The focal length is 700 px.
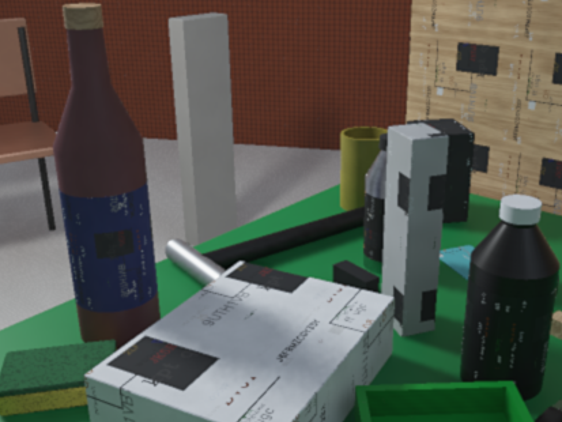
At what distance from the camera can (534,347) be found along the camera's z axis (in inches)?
21.54

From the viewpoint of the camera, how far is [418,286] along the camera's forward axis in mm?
644

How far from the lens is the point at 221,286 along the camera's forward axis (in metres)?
0.638

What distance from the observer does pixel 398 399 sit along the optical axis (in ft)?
1.781

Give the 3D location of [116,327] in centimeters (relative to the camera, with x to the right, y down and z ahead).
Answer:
(-14.8, 10.5, 64.3)

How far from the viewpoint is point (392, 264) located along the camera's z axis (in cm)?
65.7

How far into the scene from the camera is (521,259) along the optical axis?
20.68 inches

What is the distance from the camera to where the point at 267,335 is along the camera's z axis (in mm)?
560

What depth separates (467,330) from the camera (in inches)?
22.53

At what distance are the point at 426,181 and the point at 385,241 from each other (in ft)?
0.277

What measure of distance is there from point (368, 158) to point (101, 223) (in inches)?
16.48

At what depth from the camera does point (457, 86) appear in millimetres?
1099

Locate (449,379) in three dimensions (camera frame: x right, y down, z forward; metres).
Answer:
(0.145, 0.144, 0.596)

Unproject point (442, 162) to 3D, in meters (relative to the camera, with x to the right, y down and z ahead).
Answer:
(0.141, -0.042, 0.604)
